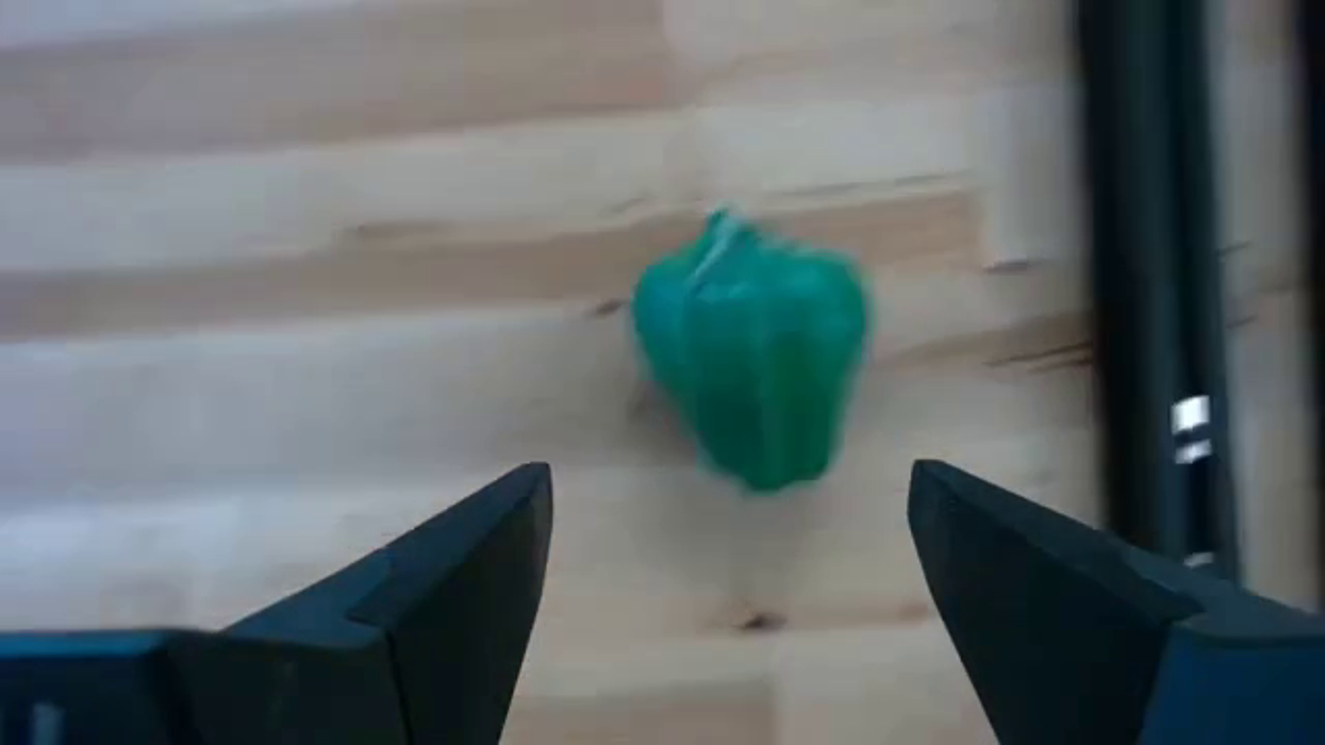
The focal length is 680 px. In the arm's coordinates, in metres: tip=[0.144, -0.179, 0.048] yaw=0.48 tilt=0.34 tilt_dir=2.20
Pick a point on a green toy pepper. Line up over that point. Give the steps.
Green toy pepper: at (750, 367)
Going straight down, the gripper lands at: (732, 459)
Offset right in the image ~ 0.002 m
Offset up in the image ~ 0.019 m
Image right, in the arm's axes = (cos(yaw), sin(yaw)) = (cos(0.48), sin(0.48)) = (0.887, 0.462)
Image up, in the arm's axes = (-sin(yaw), cos(yaw)) = (-0.462, 0.887)
Move = offset right * image right + offset up * image up = 0.002 * (0.887, 0.462) + 0.019 * (-0.462, 0.887) = (-0.007, 0.018) m
New position = tip + move = (0.144, -0.179) + (-0.007, 0.018) = (0.137, -0.161) m
Length of the move = sqrt((-0.007)**2 + 0.018**2) = 0.019 m
Lined up already (within 0.02 m)? 0.019 < 0.02, so yes
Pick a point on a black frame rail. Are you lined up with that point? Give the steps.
Black frame rail: at (1154, 272)
Going straight down, the gripper lands at: (732, 459)
Offset right in the image ~ 0.097 m
Offset up in the image ~ 0.042 m
Image right, in the arm's axes = (cos(yaw), sin(yaw)) = (cos(0.48), sin(0.48)) = (0.887, 0.462)
Image up, in the arm's axes = (-sin(yaw), cos(yaw)) = (-0.462, 0.887)
Move = offset right * image right + offset up * image up = 0.097 * (0.887, 0.462) + 0.042 * (-0.462, 0.887) = (0.067, 0.082) m
New position = tip + move = (0.144, -0.179) + (0.067, 0.082) = (0.211, -0.097) m
Length of the move = sqrt(0.067**2 + 0.082**2) = 0.106 m
Lined up (within 0.02 m)? 0.106 >= 0.02, so no
